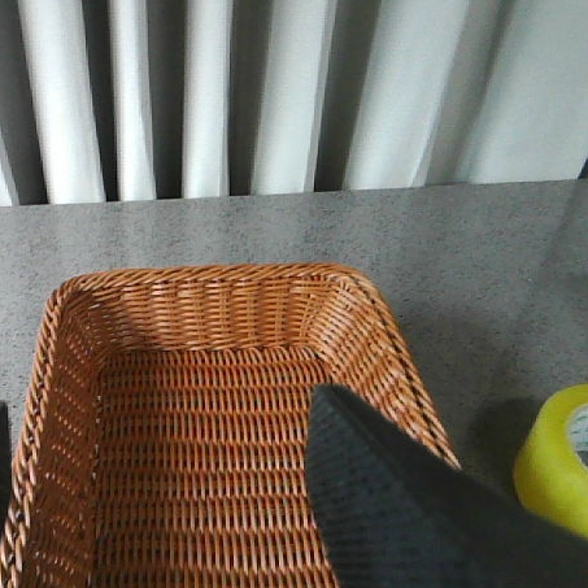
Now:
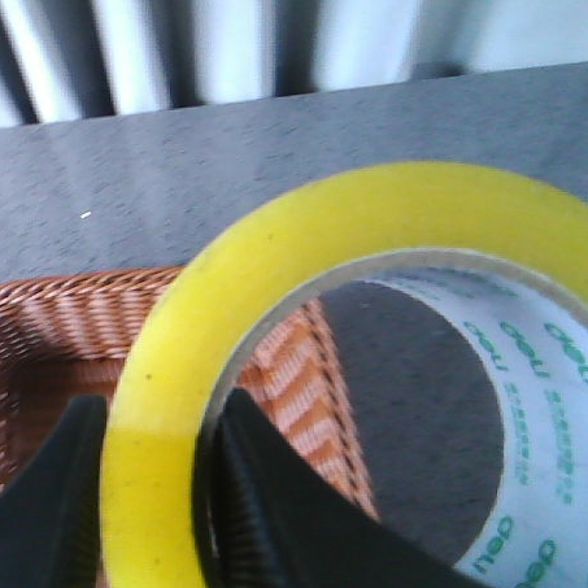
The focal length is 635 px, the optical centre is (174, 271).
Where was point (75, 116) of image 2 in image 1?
[151, 197]
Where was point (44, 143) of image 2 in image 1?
[125, 213]
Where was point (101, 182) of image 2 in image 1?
[174, 239]
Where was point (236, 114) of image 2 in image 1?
[285, 201]
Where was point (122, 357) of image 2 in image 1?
[198, 349]
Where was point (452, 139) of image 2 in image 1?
[466, 223]
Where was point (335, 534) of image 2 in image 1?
on the gripper
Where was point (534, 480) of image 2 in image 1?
out of view
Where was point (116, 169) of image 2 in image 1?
[185, 231]
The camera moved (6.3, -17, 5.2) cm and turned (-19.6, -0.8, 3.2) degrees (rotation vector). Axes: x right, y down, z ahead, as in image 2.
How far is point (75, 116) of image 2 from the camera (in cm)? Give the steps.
Match in image 1: (151, 197)
Lens distortion: small
Without the rotation = (151, 197) rotated by (19.6, 0.8, -3.2) degrees = (147, -41)
Shift in y = -41 − 116 = -157 px
Pixels from centre = -41 − 271 = -312 px
Depth = (focal length × move down − pixels from centre × move ahead) / shift = (635 × (-17) − (-312) × 5.2) / (-157) = (-10795 − (-1622.4)) / (-157) = -9172.6 / (-157) = 58.4 cm
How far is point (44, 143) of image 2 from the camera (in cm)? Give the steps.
Match in image 1: (125, 213)
Lens distortion: small
Without the rotation = (125, 213) rotated by (19.6, 0.8, -3.2) degrees = (120, -19)
Shift in y = -19 − 143 = -162 px
Pixels from centre = -19 − 271 = -290 px
Depth = (focal length × move down − pixels from centre × move ahead) / shift = (635 × (-17) − (-290) × 5.2) / (-162) = (-10795 − (-1508)) / (-162) = -9287 / (-162) = 57.3 cm
